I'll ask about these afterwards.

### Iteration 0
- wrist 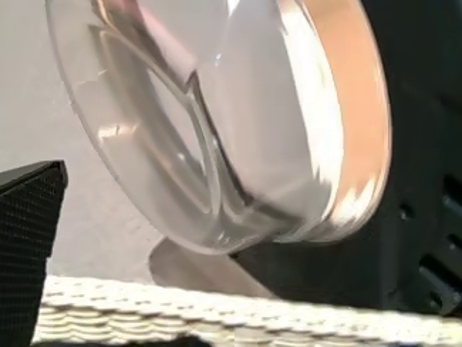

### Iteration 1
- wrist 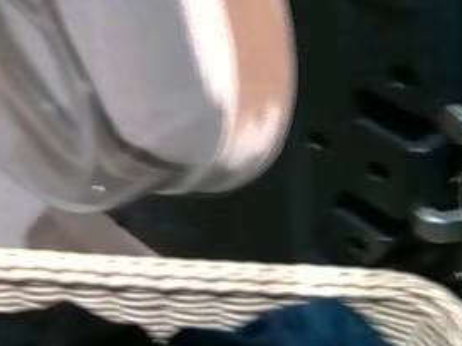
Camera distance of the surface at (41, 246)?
786 mm.
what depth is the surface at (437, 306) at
353 mm.
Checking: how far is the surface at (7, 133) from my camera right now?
388 mm.
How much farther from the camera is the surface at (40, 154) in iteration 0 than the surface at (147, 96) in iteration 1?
647 mm.
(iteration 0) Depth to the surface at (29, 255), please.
92 mm.
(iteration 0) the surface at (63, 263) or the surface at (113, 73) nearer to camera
The surface at (113, 73).
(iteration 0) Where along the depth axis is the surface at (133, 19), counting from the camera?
352 mm.
